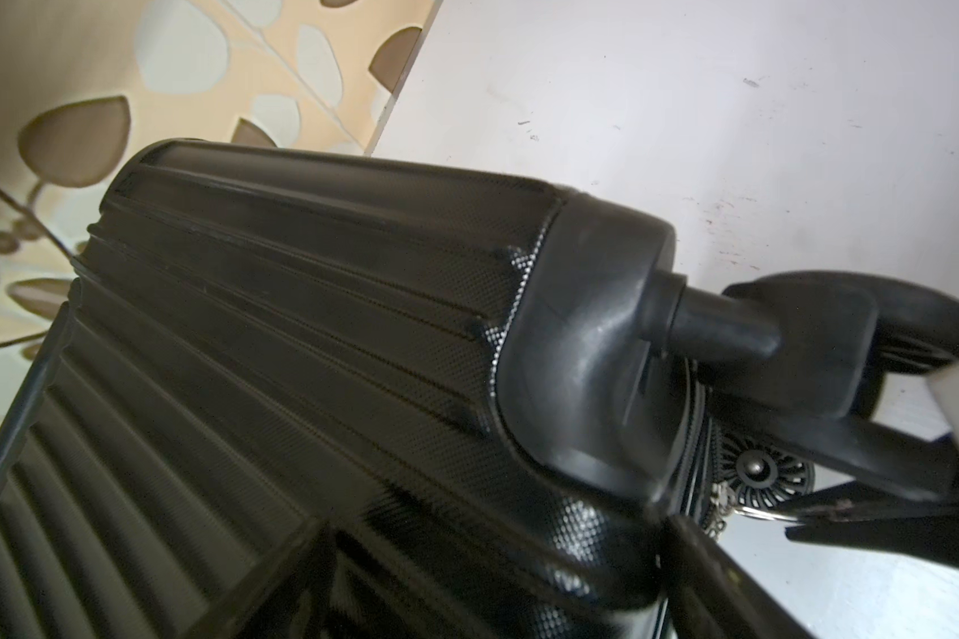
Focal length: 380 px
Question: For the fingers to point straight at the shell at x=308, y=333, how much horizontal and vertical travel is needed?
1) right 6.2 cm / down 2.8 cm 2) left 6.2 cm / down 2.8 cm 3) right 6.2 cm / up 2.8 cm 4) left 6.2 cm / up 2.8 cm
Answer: 4) left 6.2 cm / up 2.8 cm

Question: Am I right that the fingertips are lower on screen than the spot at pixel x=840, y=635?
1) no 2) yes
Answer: 1) no

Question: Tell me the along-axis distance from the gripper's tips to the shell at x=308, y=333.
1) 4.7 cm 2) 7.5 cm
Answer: 1) 4.7 cm

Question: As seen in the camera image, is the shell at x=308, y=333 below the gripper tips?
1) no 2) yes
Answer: 1) no

